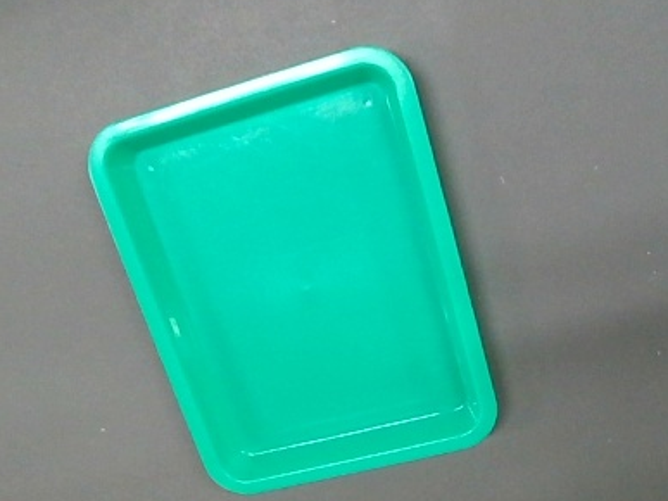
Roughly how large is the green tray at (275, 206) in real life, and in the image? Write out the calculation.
Real size ~ 32.9 cm
Edge pixels: (240, 85), (345, 472)
Apparent size = sqrt((345 - 240)**2 + (472 - 85)**2) = 401 px
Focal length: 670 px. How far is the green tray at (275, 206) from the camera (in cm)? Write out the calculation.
Depth = focal length * real size / apparent size = 670 * 32.9 / 401 = 55.0 cm
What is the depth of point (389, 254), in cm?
55.2
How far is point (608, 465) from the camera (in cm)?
59.5
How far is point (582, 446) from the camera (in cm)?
59.1
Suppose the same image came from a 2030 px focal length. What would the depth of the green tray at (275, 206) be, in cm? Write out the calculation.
Depth = focal length * real size / apparent size = 2030 * 32.9 / 401 = 166.6 cm
